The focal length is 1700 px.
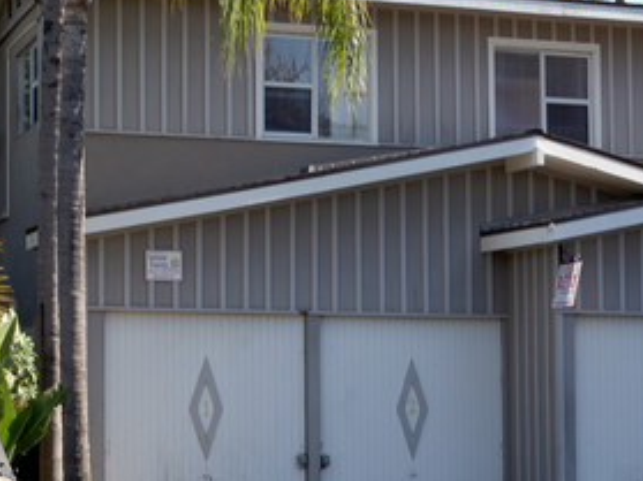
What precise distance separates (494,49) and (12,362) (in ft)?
25.3

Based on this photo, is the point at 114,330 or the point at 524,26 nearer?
the point at 114,330

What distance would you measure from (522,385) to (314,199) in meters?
3.11

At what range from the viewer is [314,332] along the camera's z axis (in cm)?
1859

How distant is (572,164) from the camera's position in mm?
19222

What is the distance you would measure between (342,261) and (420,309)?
106 centimetres

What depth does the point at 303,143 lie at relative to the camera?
20.1m

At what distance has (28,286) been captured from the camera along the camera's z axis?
20267mm

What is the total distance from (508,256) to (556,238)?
1574 mm

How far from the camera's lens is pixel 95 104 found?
19.4 m

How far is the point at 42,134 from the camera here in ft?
53.8

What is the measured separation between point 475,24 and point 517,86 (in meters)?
0.96

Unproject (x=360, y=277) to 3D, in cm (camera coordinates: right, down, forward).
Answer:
(43, 41, 1882)

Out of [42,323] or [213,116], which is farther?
[213,116]

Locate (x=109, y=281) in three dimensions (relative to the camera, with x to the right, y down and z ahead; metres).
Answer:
(-2.18, 0.43, 17.84)

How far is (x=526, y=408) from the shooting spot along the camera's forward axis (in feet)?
61.5

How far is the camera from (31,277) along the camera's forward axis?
66.1 feet

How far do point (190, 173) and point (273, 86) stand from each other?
154 centimetres

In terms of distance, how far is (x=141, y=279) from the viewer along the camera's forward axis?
18.0 meters

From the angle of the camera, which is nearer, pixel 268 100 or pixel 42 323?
pixel 42 323

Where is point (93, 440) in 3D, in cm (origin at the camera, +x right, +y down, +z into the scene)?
(-234, 207, 1784)
